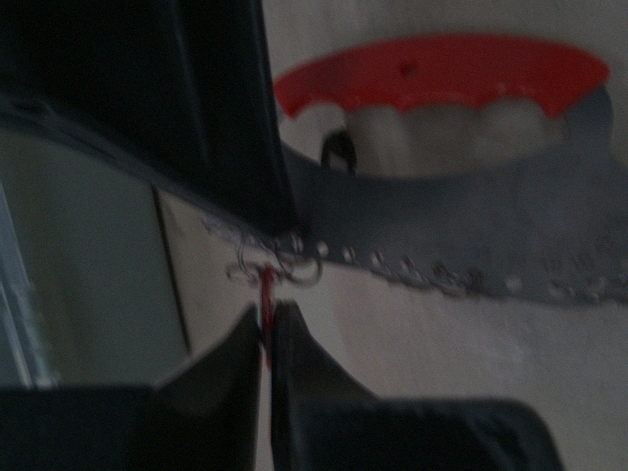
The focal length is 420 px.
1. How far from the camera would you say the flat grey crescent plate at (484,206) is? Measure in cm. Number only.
13.8
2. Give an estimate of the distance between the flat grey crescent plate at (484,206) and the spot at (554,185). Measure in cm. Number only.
2.1
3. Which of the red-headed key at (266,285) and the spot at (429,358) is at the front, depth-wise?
red-headed key at (266,285)
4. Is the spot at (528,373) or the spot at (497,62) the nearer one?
spot at (497,62)
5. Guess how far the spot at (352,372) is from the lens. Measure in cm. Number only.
23.0
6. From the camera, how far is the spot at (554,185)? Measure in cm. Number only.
13.2
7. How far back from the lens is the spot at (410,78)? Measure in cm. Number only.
15.0
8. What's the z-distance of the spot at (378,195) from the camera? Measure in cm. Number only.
14.9
